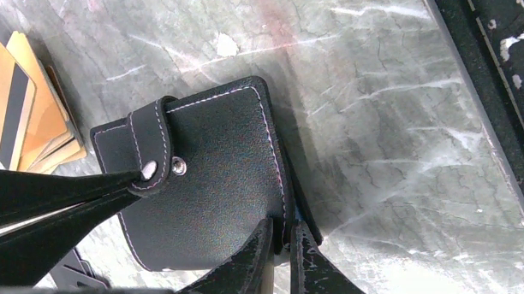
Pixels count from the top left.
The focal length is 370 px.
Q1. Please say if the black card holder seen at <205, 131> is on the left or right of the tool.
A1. left

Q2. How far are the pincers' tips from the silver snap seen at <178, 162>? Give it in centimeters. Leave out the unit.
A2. 5.5

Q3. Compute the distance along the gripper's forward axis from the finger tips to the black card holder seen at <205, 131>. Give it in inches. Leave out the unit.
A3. 1.2

